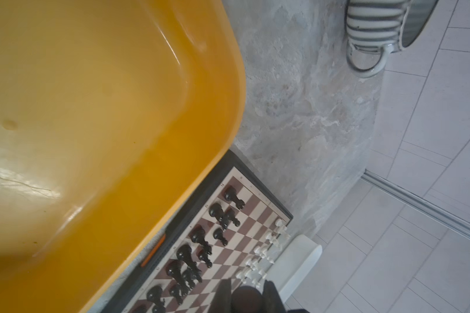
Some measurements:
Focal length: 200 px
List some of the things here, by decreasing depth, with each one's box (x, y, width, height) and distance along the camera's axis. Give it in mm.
white chess piece: [235, 268, 17, 15], 429 mm
white chess piece: [253, 246, 21, 18], 429 mm

